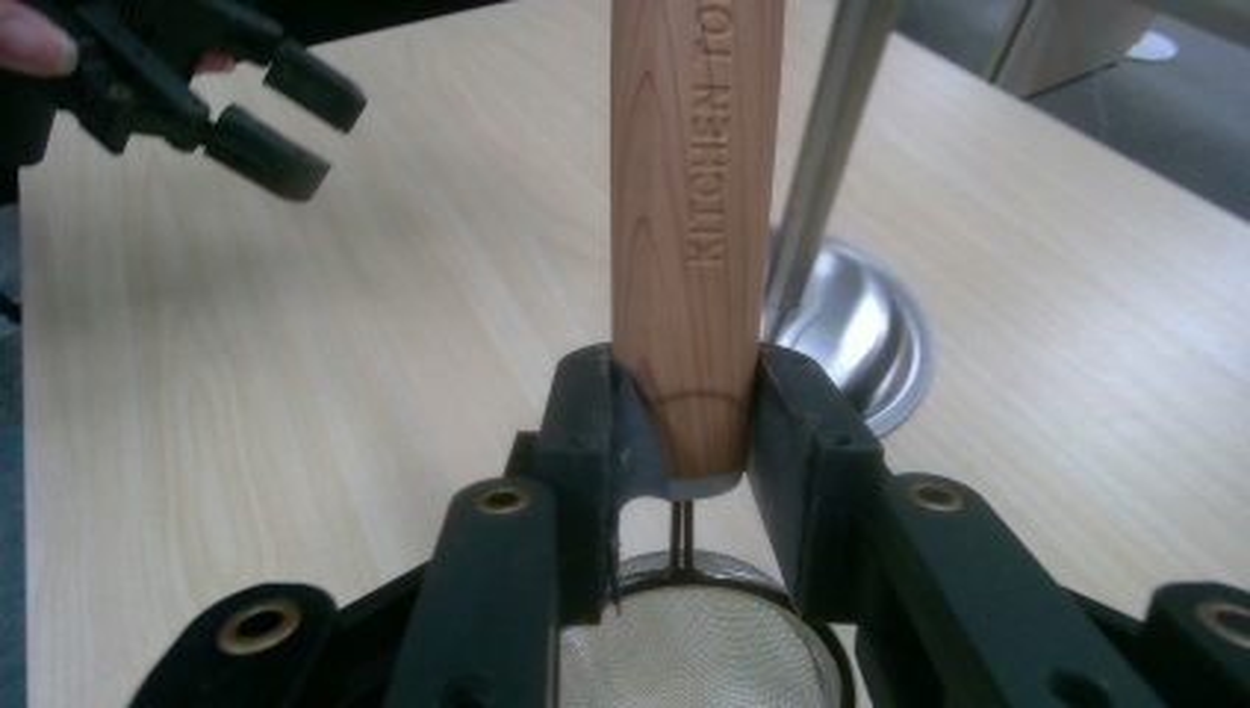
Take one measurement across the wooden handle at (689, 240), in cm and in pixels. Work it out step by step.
Actual size ≈ 2.2 cm
Opposite edges: (611, 240), (762, 240)
Apparent size = 762 - 611 = 151 px
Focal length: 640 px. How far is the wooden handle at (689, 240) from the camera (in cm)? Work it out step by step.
Depth = focal length · actual size / apparent size = 640 · 2.2 / 151 = 9.3 cm
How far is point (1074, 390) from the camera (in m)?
0.292
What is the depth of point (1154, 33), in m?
1.945
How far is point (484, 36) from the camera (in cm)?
49.3
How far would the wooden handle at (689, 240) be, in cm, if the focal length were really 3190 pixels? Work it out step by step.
Depth = focal length · actual size / apparent size = 3190 · 2.2 / 151 = 46.5 cm
